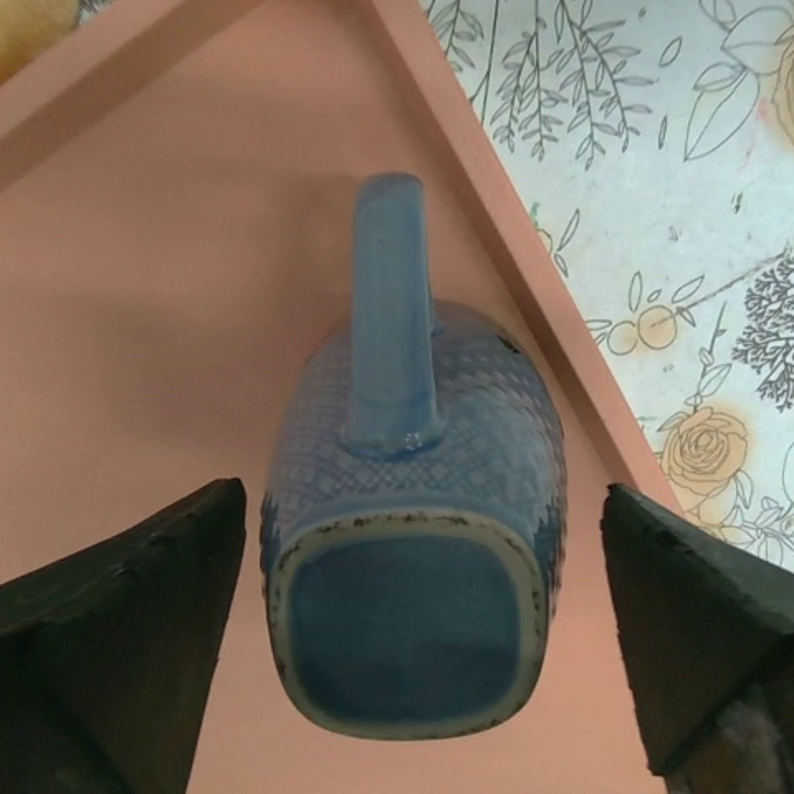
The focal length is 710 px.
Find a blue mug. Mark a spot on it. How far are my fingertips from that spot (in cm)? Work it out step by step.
Where the fingertips would meet: at (419, 494), depth ≈ 14.9 cm
Blue mug: at (414, 505), depth ≈ 10.2 cm
Forward = object depth - fingertip depth = 10.2 - 14.9 = -4.7 cm
Right of the fingertips ≈ 0.0 cm
Down from the fingertips ≈ -0.4 cm
Total distance = sqrt(forward^2 + right^2 + down^2) = sqrt((-4.7)^2 + 0.0^2 + (-0.4)^2) = 4.7 cm
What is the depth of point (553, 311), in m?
0.16
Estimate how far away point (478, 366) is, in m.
0.14
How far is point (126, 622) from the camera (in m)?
0.09
